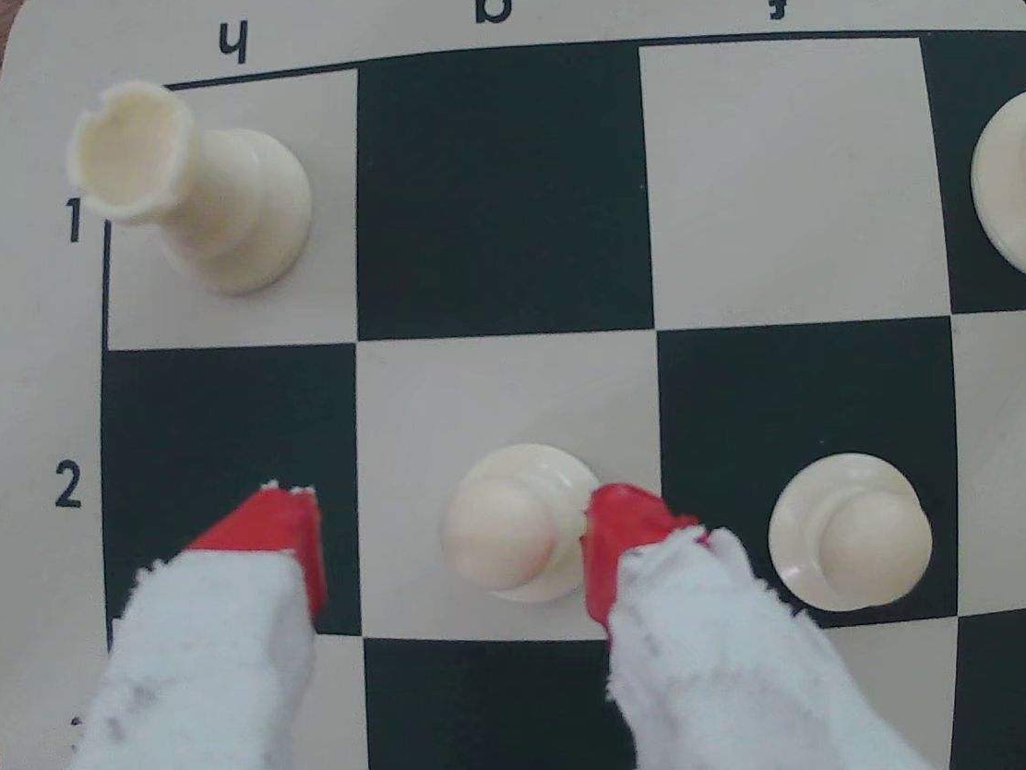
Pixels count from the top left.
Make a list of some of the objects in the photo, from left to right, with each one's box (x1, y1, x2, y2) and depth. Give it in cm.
- white chess pawn: [67, 81, 312, 295], 13.2 cm
- white chess pawn: [769, 453, 932, 611], 10.2 cm

